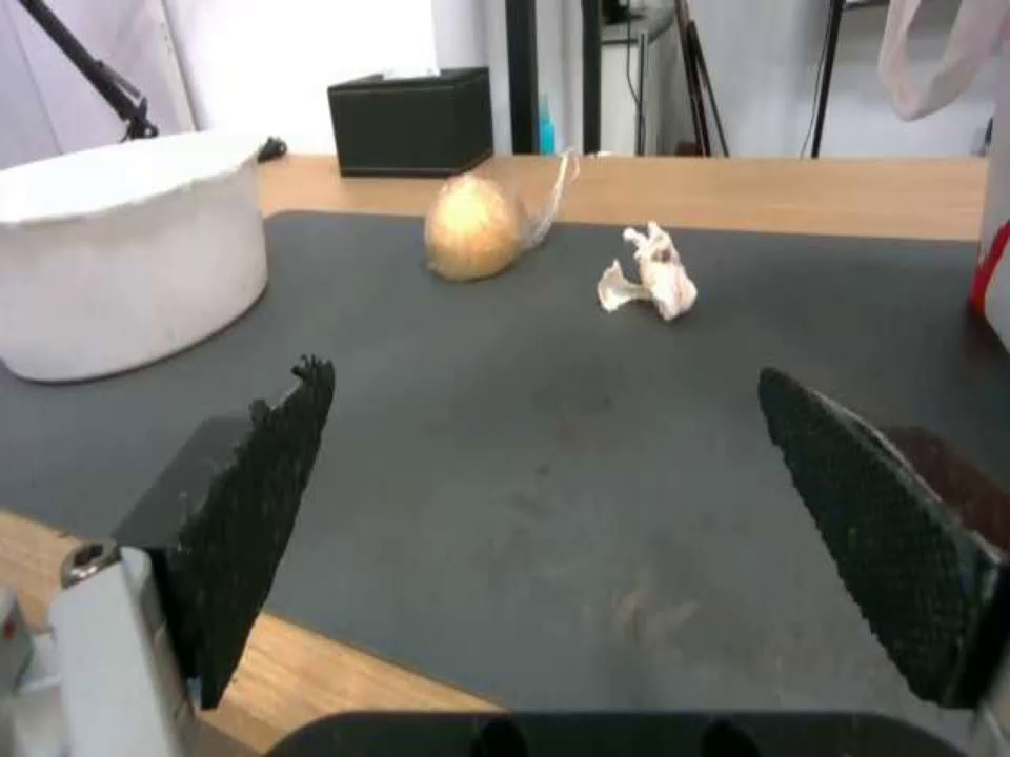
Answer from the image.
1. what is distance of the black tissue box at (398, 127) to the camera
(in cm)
Its depth is about 70.1 cm.
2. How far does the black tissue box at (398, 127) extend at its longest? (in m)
0.227 m end to end.
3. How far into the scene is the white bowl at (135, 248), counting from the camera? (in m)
Estimated at 0.330 m.
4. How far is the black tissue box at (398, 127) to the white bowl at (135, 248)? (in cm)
42.8 cm
